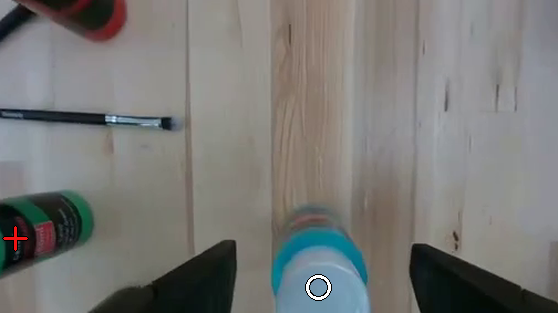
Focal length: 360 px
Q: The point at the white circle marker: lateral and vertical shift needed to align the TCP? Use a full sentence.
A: Lining the jaws up with the point at the white circle marker requires a translation of 0.2 centimeters left and 0.9 centimeters down.
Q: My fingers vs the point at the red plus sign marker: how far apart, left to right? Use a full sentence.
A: Centering the tool tip on the point at the red plus sign marker calls for a sideways translation of 12.5 centimeters left.
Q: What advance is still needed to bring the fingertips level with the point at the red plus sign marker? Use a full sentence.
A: The axial distance from the jaws to the point at the red plus sign marker is 3.5 centimeters.
